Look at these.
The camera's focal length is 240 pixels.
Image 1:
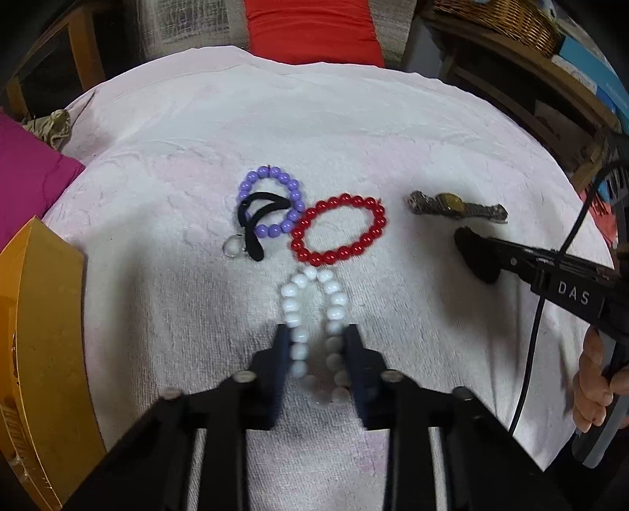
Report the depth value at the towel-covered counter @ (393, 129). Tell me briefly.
Somewhere near 8.7in.
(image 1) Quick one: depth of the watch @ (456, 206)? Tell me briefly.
The watch @ (456, 206) sits about 6.6in away.
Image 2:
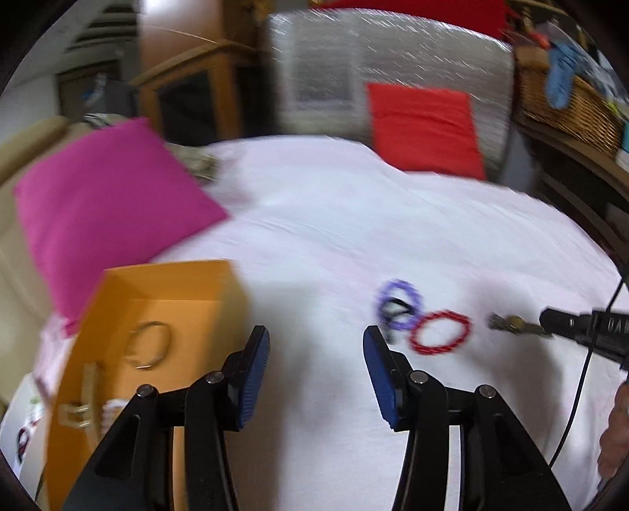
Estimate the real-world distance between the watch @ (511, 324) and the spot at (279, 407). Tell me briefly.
They're about 10.1in apart.
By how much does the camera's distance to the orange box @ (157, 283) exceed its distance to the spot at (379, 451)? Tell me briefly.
The gap is 4.0in.
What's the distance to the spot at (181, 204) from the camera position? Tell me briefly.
Around 14.7in.
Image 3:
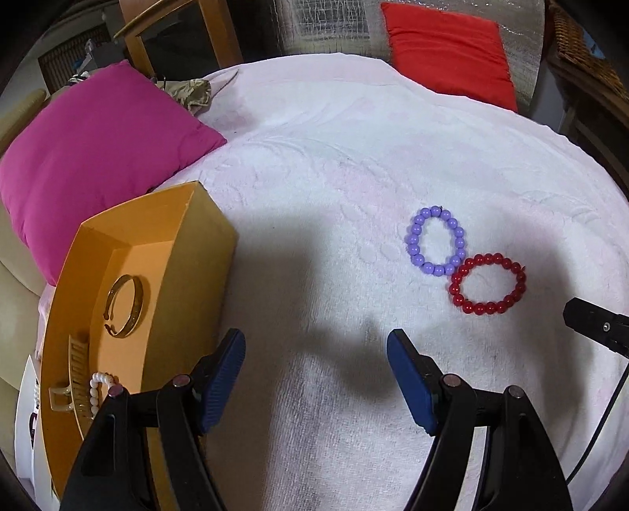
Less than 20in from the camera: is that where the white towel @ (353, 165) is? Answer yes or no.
Yes.
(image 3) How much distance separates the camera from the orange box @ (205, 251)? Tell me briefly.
Somewhere near 5.6in.
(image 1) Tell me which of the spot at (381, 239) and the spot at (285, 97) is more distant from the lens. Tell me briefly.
That would be the spot at (285, 97).
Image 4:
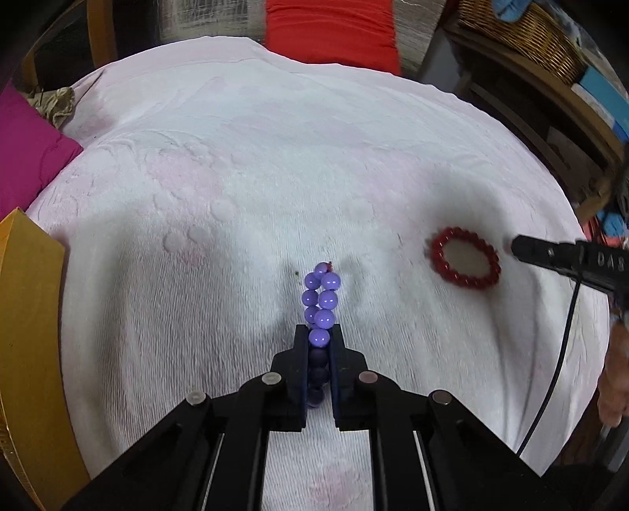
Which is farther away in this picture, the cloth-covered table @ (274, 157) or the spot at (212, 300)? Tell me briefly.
It's the cloth-covered table @ (274, 157).
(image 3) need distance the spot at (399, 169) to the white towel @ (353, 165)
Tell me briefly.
My estimate is 1.9in.
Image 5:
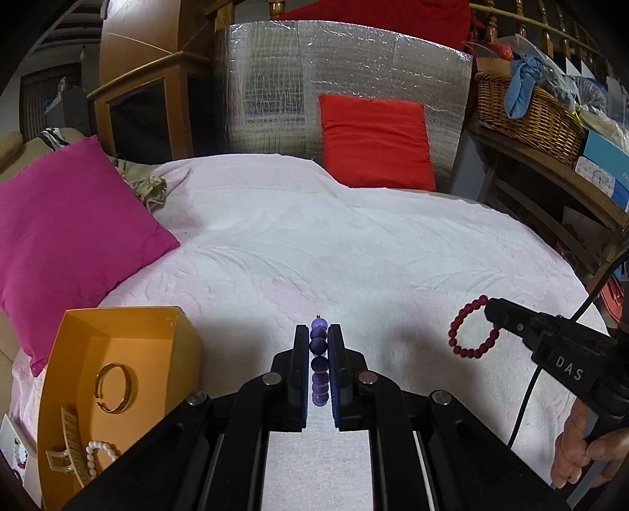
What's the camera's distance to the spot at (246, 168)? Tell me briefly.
The depth is 20.7in.
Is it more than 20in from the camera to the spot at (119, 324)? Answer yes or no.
No.
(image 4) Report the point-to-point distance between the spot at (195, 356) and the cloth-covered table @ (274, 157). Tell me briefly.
Just about 6.2in.
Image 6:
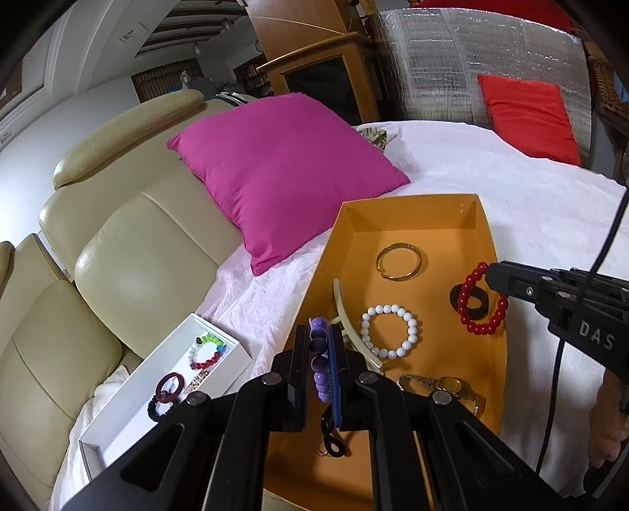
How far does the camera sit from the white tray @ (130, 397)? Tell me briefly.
About 10.0in from the camera.
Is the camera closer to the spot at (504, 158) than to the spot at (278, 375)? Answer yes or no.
No.
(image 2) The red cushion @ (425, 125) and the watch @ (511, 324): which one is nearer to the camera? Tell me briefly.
It looks like the watch is nearer.
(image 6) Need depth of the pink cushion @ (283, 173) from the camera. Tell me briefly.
It's roughly 14.8in from the lens.
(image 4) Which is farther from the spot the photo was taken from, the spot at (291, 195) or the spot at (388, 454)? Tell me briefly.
I'd go with the spot at (291, 195).
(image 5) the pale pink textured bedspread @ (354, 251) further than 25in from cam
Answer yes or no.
No.
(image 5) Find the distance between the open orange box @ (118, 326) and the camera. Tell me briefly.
Depth: 8.3in.
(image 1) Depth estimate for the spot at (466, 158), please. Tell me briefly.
Roughly 8.0in from the viewpoint.
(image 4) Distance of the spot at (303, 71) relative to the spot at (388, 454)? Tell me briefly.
That's roughly 18.3in.
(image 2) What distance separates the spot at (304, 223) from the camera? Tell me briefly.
Around 15.3in.
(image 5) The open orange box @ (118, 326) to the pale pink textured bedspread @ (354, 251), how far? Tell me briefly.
I'd say 14.1in.
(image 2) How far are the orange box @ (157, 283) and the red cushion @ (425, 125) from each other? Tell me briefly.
roughly 33.0in
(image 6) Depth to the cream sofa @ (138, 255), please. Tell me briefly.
Its depth is about 13.9in.
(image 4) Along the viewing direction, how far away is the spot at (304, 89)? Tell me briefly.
The spot at (304, 89) sits about 10.4in away.
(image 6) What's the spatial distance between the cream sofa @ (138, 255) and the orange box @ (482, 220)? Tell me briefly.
Approximately 21.2in.
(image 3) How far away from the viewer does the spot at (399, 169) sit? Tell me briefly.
8.7in.
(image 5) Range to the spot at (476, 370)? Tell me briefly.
I'd estimate 8.7in.
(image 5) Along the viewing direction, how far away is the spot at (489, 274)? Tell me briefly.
Maybe 13.5in.
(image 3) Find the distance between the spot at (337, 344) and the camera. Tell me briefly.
Roughly 5.7in.
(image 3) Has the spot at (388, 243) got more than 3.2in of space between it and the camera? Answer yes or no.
Yes.
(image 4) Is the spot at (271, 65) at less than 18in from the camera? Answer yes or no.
Yes.
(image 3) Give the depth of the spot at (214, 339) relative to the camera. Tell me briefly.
Close to 5.9in.
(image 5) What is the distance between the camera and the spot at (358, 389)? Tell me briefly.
About 3.0in.
